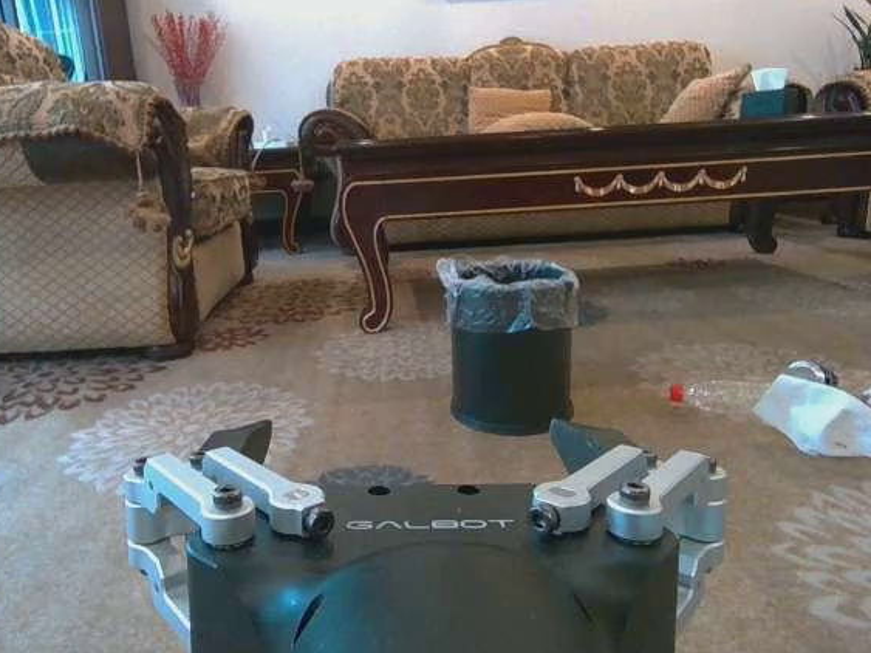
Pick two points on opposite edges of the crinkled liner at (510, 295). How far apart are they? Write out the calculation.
Actual size ≈ 22.3 cm
Endpoints: (446, 295), (577, 295)
Size in the image = 577 - 446 = 131 px
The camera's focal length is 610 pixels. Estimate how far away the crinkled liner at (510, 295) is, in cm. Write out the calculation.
Depth = focal length × actual size / size in the image = 610 × 22.3 / 131 = 103.8 cm
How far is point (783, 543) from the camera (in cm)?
73.8
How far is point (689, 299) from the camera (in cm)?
180.7
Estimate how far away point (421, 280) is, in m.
2.256
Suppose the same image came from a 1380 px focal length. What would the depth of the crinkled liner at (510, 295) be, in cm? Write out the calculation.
Depth = focal length × actual size / size in the image = 1380 × 22.3 / 131 = 234.9 cm
